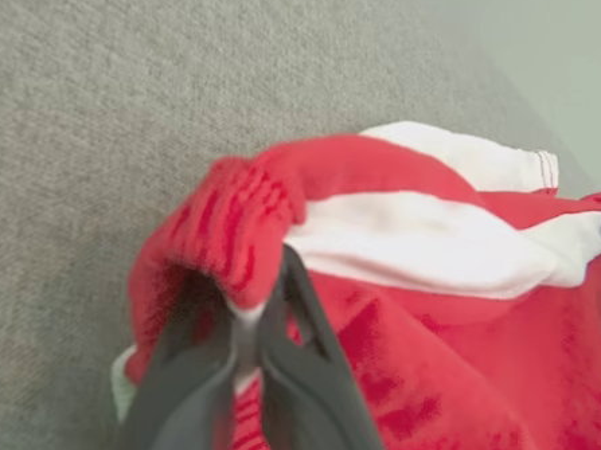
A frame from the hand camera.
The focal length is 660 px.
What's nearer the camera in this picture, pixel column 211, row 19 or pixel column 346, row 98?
That would be pixel column 211, row 19.

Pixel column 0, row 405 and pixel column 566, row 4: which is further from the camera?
Pixel column 566, row 4, I'd say.

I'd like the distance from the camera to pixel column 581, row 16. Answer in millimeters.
About 763 mm.

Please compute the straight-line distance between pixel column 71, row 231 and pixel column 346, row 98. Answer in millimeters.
Approximately 118 mm.

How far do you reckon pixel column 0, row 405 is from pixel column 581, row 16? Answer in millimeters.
I'd say 798 mm.

